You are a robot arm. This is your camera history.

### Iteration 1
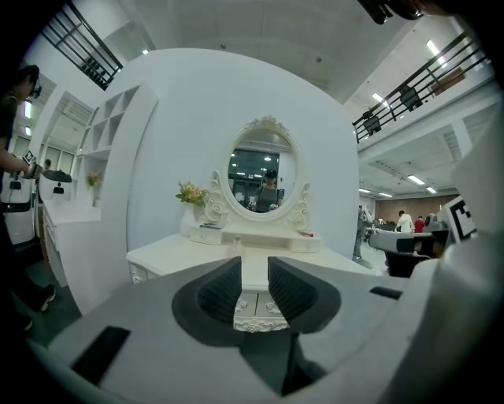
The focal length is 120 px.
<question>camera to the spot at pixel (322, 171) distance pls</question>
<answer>29.3 in.</answer>
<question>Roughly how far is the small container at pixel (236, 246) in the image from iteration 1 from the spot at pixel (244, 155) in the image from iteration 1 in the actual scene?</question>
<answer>22.1 in.</answer>

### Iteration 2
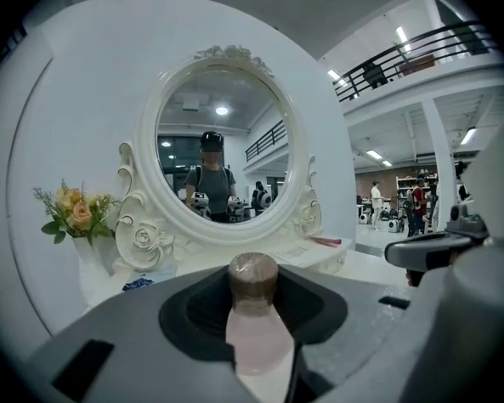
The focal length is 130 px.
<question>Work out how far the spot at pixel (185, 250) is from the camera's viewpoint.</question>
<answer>11.1 in.</answer>
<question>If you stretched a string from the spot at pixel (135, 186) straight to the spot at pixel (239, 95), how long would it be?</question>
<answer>185.0 in.</answer>
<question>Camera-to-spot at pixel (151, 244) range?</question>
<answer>9.3 in.</answer>
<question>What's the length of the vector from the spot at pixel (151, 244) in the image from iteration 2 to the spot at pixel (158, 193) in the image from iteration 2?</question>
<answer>4.6 in.</answer>
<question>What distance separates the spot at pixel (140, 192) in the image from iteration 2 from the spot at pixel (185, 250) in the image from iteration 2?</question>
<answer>6.9 in.</answer>
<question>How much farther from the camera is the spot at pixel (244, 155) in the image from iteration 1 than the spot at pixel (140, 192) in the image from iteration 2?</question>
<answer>20.1 in.</answer>
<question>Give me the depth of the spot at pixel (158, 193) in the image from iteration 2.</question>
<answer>9.8 in.</answer>
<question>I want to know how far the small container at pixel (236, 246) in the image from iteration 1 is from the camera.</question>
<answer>17.1 in.</answer>
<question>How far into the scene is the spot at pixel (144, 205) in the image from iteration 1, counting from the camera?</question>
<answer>27.7 in.</answer>
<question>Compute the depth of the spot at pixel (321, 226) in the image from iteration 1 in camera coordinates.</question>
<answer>28.7 in.</answer>
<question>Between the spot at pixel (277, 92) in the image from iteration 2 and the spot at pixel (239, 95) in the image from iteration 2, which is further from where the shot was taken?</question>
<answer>The spot at pixel (239, 95) in the image from iteration 2.</answer>
